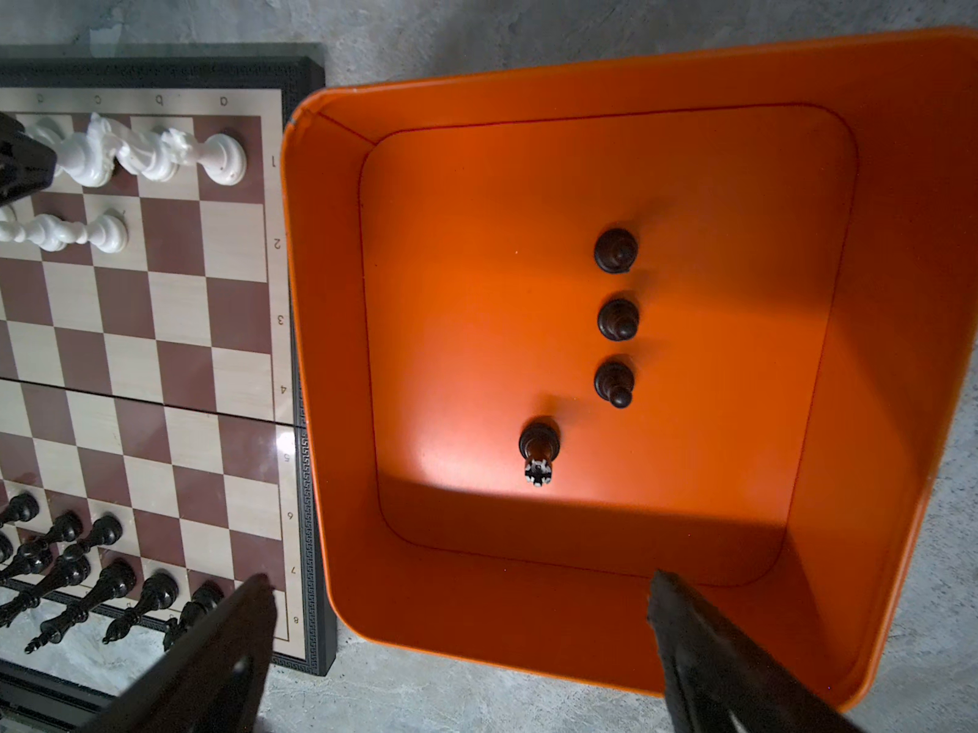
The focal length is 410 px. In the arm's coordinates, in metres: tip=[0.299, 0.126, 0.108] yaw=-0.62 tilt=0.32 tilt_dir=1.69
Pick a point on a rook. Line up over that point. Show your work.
Rook: at (540, 444)
Where the gripper would land: (502, 427)
Gap right in the picture ~ 0.017 m
Gap up in the picture ~ -0.001 m
Picture right, in the arm's axes = (cos(yaw), sin(yaw)) = (cos(-0.62), sin(-0.62)) = (0.814, -0.581)
Picture up, in the arm's axes = (-sin(yaw), cos(yaw)) = (0.581, 0.814)
Move = gap right * picture right + gap up * picture up = 0.017 * (0.814, -0.581) + (-0.001) * (0.581, 0.814) = (0.013, -0.011) m
New position = tip + move = (0.299, 0.126) + (0.013, -0.011) = (0.312, 0.115) m
Distance to move = sqrt(0.013**2 + (-0.011)**2) = 0.017 m
Lined up already (within 0.02 m)? 0.017 < 0.02, so yes
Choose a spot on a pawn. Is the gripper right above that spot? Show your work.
Pawn: at (617, 252)
Where the gripper would land: (502, 427)
Gap right in the picture ~ 0.041 m
Gap up in the picture ~ 0.071 m
Picture right, in the arm's axes = (cos(yaw), sin(yaw)) = (cos(-0.62), sin(-0.62)) = (0.814, -0.581)
Picture up, in the arm's axes = (-sin(yaw), cos(yaw)) = (0.581, 0.814)
Move = gap right * picture right + gap up * picture up = 0.041 * (0.814, -0.581) + 0.071 * (0.581, 0.814) = (0.075, 0.034) m
New position = tip + move = (0.299, 0.126) + (0.075, 0.034) = (0.374, 0.160) m
Distance to move = sqrt(0.075**2 + 0.034**2) = 0.082 m
Lined up (within 0.02 m)? 0.082 >= 0.02, so no
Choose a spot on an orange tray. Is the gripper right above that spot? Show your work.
Orange tray: at (903, 316)
Where the gripper would land: (502, 427)
Gap right in the picture ~ 0.117 m
Gap up in the picture ~ 0.055 m
Picture right, in the arm's axes = (cos(yaw), sin(yaw)) = (cos(-0.62), sin(-0.62)) = (0.814, -0.581)
Picture up, in the arm's axes = (-sin(yaw), cos(yaw)) = (0.581, 0.814)
Move = gap right * picture right + gap up * picture up = 0.117 * (0.814, -0.581) + 0.055 * (0.581, 0.814) = (0.127, -0.023) m
New position = tip + move = (0.299, 0.126) + (0.127, -0.023) = (0.426, 0.103) m
Distance to move = sqrt(0.127**2 + (-0.023)**2) = 0.129 m
Lined up (within 0.02 m)? 0.129 >= 0.02, so no
